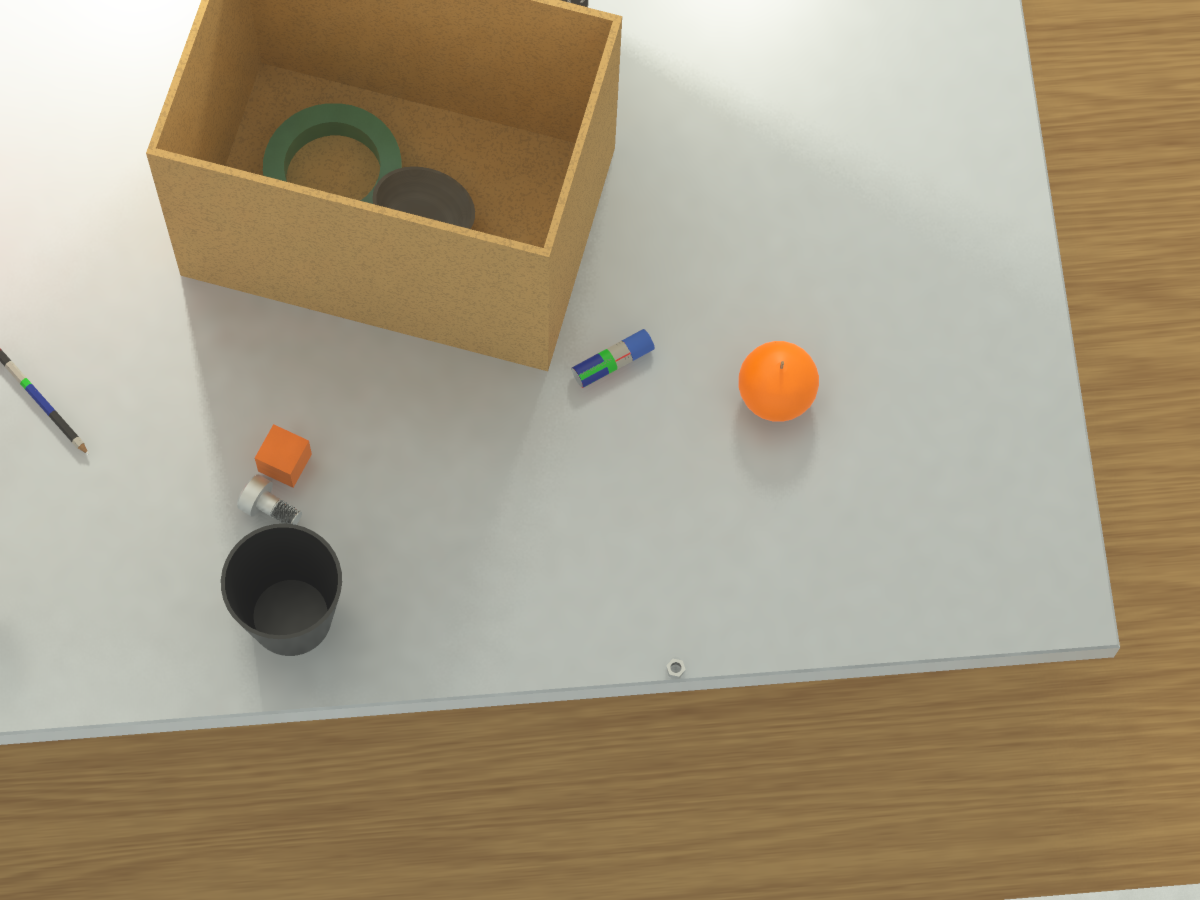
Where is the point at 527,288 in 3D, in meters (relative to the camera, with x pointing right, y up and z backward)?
(-0.053, 0.118, -2.169)

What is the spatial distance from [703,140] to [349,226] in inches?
14.27

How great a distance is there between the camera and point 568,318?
2327 millimetres

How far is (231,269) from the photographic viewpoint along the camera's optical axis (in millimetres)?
2292

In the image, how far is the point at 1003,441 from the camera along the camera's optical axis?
2.299 m

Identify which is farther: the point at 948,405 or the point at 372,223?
the point at 948,405

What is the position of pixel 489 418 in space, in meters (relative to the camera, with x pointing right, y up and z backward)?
(-0.086, 0.024, -2.297)

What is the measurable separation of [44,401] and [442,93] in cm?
39.7

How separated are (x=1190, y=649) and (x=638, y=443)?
83.8cm

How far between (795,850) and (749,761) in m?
0.096

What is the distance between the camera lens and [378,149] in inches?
92.31

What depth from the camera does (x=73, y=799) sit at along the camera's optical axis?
111.13 inches

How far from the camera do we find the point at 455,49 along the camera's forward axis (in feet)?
7.485

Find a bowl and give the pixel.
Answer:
(425,195)

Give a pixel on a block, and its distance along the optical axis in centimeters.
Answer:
(283,455), 225.1 centimeters

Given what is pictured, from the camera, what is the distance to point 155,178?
2.165 meters

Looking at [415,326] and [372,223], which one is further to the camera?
[415,326]

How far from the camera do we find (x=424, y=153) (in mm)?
2371
